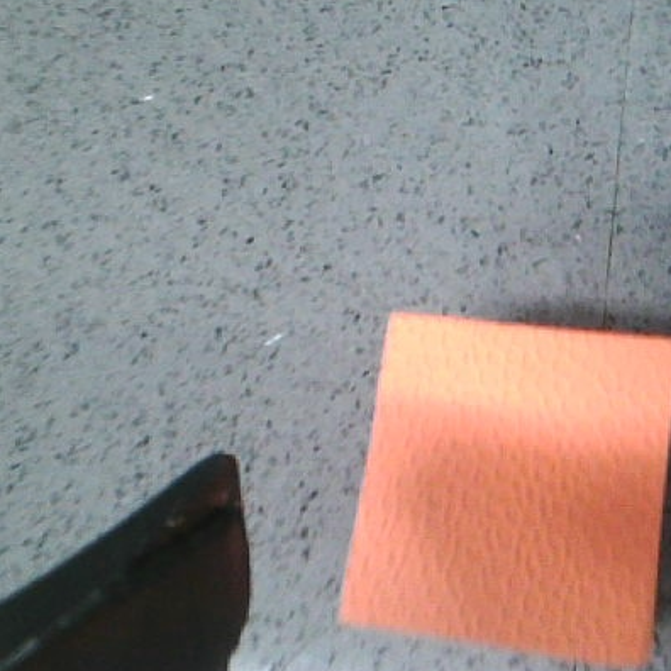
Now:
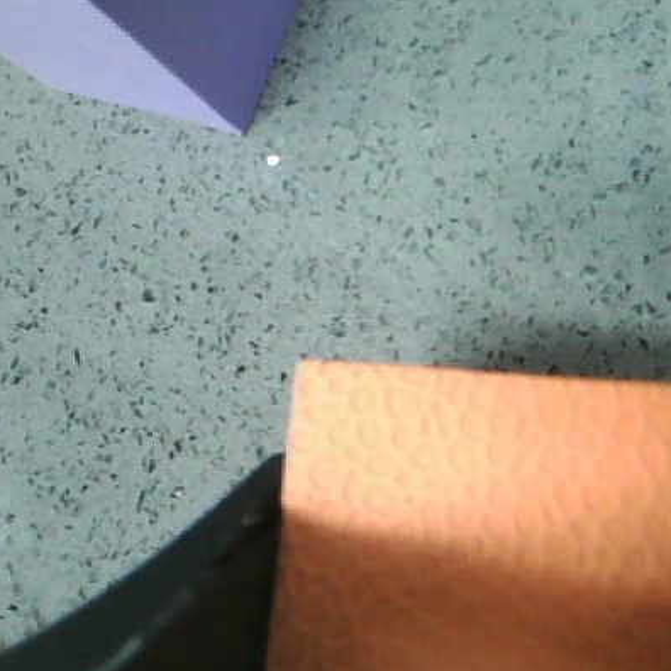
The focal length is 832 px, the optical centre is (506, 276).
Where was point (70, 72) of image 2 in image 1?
out of view
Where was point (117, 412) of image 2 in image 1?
out of view
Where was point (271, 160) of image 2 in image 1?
out of view
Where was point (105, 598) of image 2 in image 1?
on the gripper
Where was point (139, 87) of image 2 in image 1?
out of view
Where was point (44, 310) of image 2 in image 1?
out of view
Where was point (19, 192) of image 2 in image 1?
out of view
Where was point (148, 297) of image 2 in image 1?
out of view
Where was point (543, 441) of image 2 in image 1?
moved
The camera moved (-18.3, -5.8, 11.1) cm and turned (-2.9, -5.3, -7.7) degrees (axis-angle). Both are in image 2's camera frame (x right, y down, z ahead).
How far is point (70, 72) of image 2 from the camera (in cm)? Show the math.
Match in image 1: out of view, so can't triangulate
Depth: about 19.7 cm
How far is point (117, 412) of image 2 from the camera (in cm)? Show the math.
Match in image 1: out of view, so can't triangulate
Depth: about 19.1 cm
